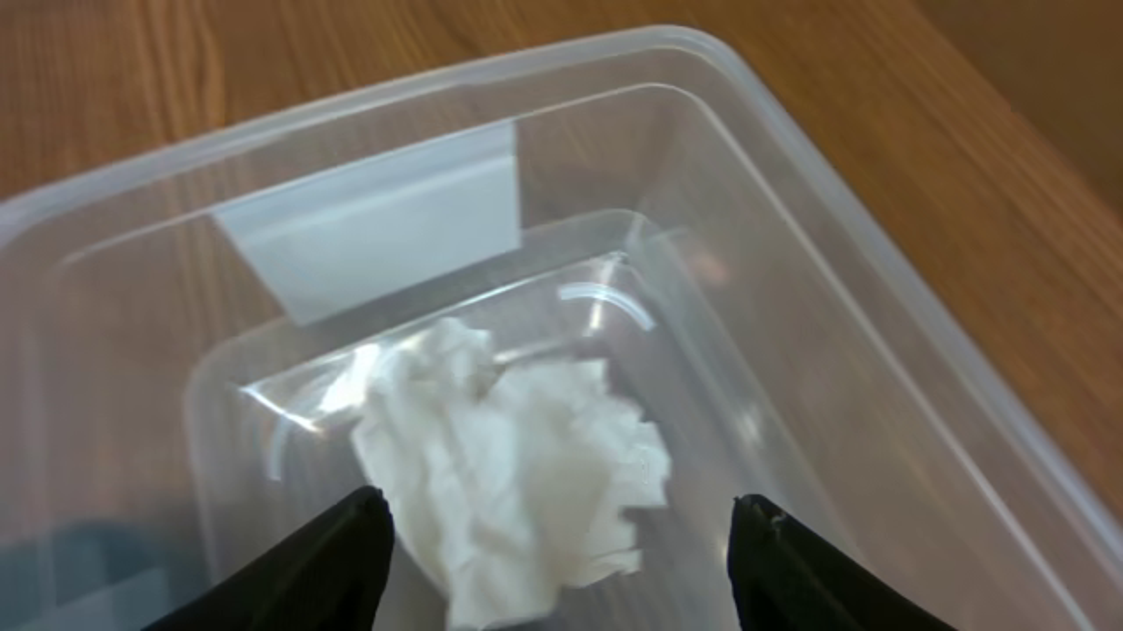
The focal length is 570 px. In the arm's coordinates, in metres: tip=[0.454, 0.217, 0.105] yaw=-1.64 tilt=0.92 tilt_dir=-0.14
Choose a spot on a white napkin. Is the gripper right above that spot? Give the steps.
White napkin: pixel (488, 493)
Going straight down, the gripper lands at: (533, 551)
Error right in the picture ~ -0.014 m
Error up in the picture ~ 0.016 m
Picture right, in the arm's axes = (cos(yaw), sin(yaw)) = (cos(-1.64), sin(-1.64)) = (-0.069, -0.998)
Picture up, in the arm's axes = (-sin(yaw), cos(yaw)) = (0.998, -0.069)
Move = error right * picture right + error up * picture up = -0.014 * (-0.069, -0.998) + 0.016 * (0.998, -0.069) = (0.017, 0.013) m
Target = tip + move = (0.454, 0.217) + (0.017, 0.013) = (0.471, 0.230) m
Distance to move = sqrt(0.017**2 + 0.013**2) = 0.021 m
Lined up (within 0.02 m)? 0.021 >= 0.02, so no
